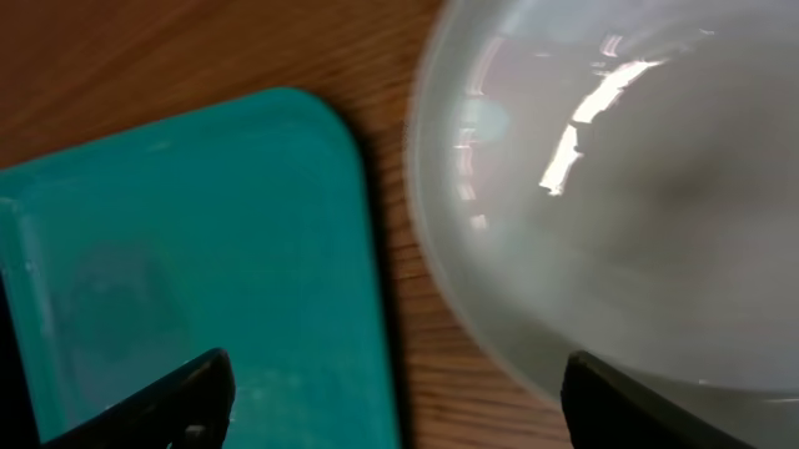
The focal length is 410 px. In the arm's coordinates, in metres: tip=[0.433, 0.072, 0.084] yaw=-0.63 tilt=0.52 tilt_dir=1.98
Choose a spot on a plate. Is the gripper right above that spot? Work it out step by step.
Plate: at (624, 213)
Spot straight below the gripper: (476, 287)
Error right in the picture ≈ 0.049 m
Error up in the picture ≈ 0.030 m
Picture right, in the arm's axes = (cos(yaw), sin(yaw)) = (cos(-0.63), sin(-0.63)) = (0.808, -0.589)
Picture up, in the arm's axes = (-sin(yaw), cos(yaw)) = (0.589, 0.808)
Move = error right * picture right + error up * picture up = 0.049 * (0.808, -0.589) + 0.030 * (0.589, 0.808) = (0.057, -0.005) m
Target = tip + move = (0.433, 0.072) + (0.057, -0.005) = (0.490, 0.067) m
Distance to move = sqrt(0.057^2 + (-0.005)^2) = 0.057 m
Lined up (within 0.02 m)? 0.057 >= 0.02, so no
